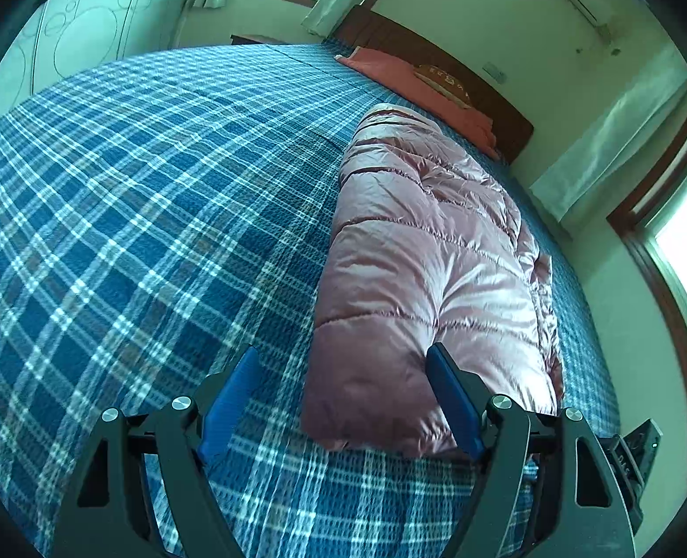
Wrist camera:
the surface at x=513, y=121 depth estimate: 134 cm
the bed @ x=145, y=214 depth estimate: 15 cm
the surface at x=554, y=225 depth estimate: 97 cm
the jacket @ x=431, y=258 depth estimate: 15 cm
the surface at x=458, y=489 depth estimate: 14 cm
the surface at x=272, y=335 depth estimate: 16 cm
